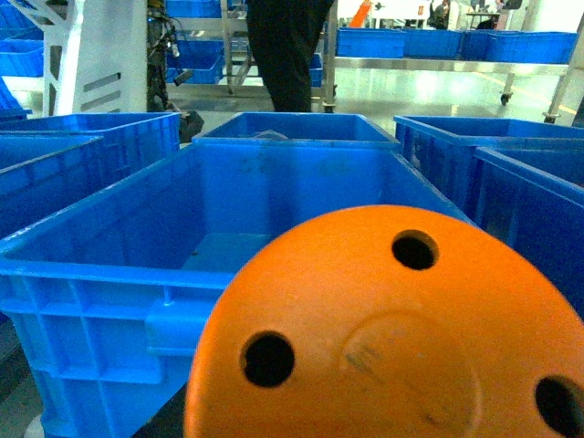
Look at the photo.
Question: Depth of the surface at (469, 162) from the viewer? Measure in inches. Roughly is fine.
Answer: Looks like 24 in.

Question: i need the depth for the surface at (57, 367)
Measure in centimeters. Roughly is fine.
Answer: It's roughly 23 cm from the lens.

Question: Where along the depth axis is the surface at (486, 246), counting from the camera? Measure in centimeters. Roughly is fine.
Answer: Depth: 8 cm.

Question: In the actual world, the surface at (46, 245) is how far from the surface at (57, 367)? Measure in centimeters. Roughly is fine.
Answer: Looks like 9 cm.

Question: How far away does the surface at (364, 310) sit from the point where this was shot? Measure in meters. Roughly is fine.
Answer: Maybe 0.07 m.

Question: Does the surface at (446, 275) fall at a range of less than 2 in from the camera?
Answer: No.

